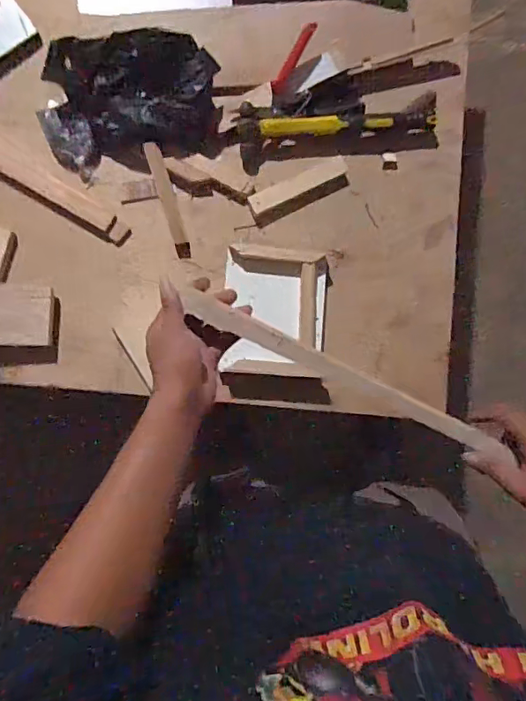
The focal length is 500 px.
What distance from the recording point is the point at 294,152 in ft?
2.314

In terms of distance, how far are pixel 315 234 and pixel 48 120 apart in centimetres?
40.1

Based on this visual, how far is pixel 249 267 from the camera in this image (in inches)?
27.06

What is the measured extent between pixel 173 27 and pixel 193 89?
83 millimetres

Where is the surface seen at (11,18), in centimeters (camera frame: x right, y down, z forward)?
(-34.3, -45.5, 66.2)

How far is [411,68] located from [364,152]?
0.448 feet

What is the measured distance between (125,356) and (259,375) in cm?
18.8

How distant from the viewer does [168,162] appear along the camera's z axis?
0.684 meters

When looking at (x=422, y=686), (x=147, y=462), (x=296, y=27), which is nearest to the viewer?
(x=422, y=686)

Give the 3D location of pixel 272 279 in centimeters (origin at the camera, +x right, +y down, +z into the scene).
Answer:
(1.3, -9.9, 68.6)

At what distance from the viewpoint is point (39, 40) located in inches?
26.37

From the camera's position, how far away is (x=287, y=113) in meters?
0.686

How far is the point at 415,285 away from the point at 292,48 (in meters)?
0.369

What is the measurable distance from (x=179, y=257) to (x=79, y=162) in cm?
18.7

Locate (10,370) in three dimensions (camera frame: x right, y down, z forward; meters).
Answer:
(-0.336, 0.025, 0.668)

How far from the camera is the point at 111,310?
69.4cm

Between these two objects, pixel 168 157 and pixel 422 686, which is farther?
pixel 168 157

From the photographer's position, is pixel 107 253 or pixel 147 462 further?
pixel 107 253

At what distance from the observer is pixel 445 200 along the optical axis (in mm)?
701

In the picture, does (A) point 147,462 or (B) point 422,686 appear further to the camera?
(A) point 147,462

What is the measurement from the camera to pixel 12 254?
0.669 meters

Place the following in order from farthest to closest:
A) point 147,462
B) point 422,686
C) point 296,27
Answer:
point 296,27, point 147,462, point 422,686

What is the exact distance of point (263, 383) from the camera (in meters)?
0.708
